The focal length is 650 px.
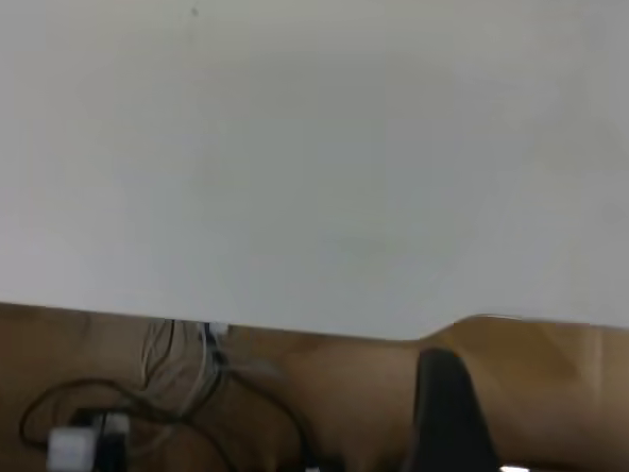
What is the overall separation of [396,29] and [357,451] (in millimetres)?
1038

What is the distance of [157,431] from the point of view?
4.479ft

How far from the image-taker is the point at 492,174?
477 millimetres

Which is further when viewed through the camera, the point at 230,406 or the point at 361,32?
the point at 230,406

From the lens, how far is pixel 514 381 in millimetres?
1351

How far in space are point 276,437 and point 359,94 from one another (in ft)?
3.336

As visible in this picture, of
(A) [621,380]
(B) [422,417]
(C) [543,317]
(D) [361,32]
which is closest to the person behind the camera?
(B) [422,417]

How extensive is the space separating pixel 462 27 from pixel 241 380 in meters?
1.026

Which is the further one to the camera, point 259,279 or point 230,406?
point 230,406

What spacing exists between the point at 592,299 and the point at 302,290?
8.08 inches

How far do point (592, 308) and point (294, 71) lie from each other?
0.910 feet

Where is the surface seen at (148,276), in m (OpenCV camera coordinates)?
(-0.121, 0.030, 0.477)

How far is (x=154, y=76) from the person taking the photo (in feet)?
1.646

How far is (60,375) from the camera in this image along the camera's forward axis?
1.388 meters

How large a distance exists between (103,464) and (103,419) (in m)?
0.090

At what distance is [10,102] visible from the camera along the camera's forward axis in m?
0.503

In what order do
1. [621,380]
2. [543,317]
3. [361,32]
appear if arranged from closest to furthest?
1. [543,317]
2. [361,32]
3. [621,380]

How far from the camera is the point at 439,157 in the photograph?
1.577 feet

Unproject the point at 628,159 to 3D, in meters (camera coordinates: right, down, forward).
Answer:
(0.227, -0.055, 0.473)

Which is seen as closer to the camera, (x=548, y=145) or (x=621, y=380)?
(x=548, y=145)

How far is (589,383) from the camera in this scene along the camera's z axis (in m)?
1.345

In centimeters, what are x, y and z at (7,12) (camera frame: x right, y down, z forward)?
(-23.8, -17.4, 51.6)

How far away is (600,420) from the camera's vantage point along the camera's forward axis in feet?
4.374
